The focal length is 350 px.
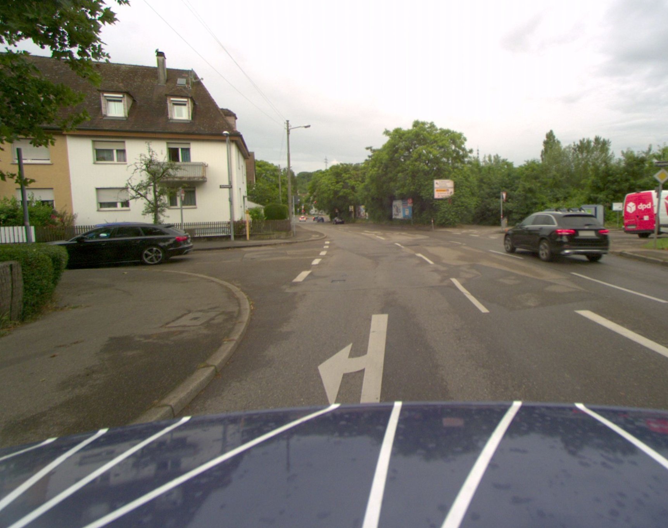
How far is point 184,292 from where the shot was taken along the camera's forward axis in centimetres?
850

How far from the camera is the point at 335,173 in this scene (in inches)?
2758

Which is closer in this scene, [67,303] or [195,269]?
[67,303]

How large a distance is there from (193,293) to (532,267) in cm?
905

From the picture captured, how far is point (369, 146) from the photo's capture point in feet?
162

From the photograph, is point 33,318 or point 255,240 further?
point 255,240

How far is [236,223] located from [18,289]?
53.1ft

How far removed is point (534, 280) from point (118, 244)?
13265mm

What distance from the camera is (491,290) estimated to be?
24.1 ft

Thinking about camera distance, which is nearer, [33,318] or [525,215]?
[33,318]

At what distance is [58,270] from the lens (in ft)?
23.6

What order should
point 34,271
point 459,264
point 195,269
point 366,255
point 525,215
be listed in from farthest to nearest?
1. point 525,215
2. point 366,255
3. point 195,269
4. point 459,264
5. point 34,271

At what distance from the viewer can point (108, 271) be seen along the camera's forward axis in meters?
13.5

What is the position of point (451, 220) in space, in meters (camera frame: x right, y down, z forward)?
(11.32, -4.10, 31.79)

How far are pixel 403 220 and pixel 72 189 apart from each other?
31384 mm

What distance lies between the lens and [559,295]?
21.5 ft

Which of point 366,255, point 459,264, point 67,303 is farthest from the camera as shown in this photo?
point 366,255

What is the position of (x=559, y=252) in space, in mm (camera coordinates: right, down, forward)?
(6610, -305, 9319)

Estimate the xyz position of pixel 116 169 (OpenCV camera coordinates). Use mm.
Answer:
(-12877, -5902, 23957)

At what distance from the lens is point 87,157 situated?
23.6 m

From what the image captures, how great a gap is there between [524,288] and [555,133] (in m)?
53.0

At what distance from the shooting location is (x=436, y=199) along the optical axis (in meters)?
35.3

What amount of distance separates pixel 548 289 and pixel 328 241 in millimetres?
16924
